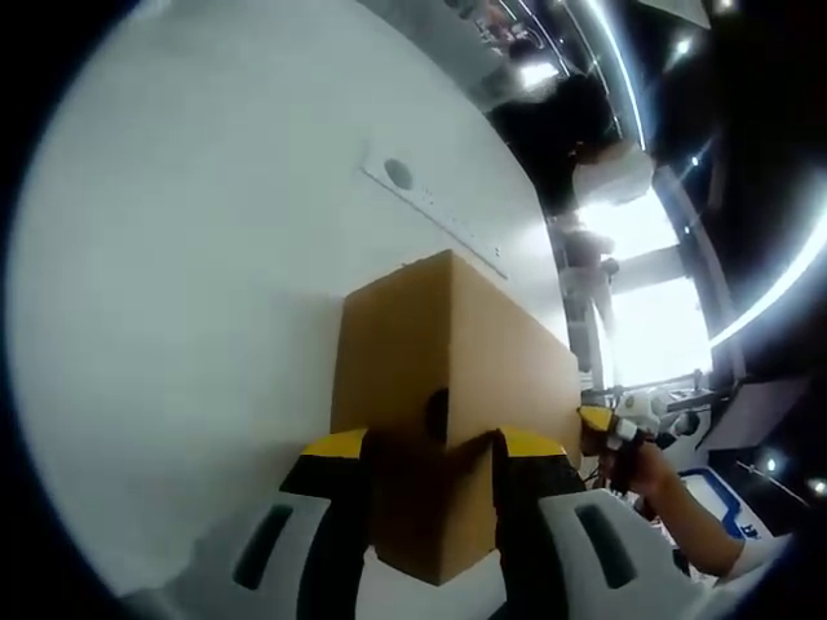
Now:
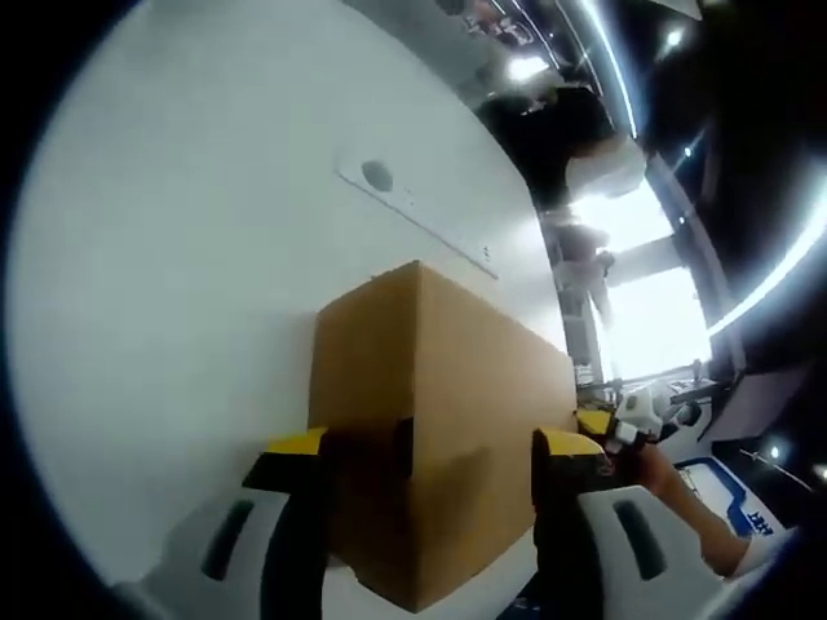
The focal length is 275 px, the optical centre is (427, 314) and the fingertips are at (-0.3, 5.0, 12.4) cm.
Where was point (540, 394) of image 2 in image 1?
[550, 389]
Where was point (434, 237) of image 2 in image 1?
[450, 235]
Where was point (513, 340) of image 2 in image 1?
[530, 335]
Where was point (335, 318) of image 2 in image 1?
[364, 304]
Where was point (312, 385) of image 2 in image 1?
[337, 375]
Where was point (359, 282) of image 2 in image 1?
[389, 270]
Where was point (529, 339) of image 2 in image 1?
[543, 335]
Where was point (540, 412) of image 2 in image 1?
[549, 406]
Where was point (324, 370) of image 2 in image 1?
[352, 359]
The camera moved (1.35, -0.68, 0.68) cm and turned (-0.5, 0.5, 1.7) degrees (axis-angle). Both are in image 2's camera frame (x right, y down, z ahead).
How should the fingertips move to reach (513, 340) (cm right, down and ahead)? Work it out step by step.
Same point in image 1: (530, 335)
Lens distortion: too large to triangulate
Depth ≈ 16.7 cm
Right of the camera ≈ 5.5 cm
Down from the camera ≈ 1.7 cm
Offset = (right, down, depth) − fingertips = (5.5, 1.7, 16.7) − (-0.3, 5.0, 12.4) = (5.8, -3.3, 4.3) cm
Is that point where the fingertips would close? no
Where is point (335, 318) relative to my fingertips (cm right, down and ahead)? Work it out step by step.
Same point in image 1: (364, 304)
Lens distortion: too large to triangulate
Depth ≈ 14.8 cm
Right of the camera ≈ -5.2 cm
Down from the camera ≈ 0.2 cm
Offset = (right, down, depth) − fingertips = (-5.2, 0.2, 14.8) − (-0.3, 5.0, 12.4) = (-4.9, -4.8, 2.4) cm
Is that point where the fingertips would close? no
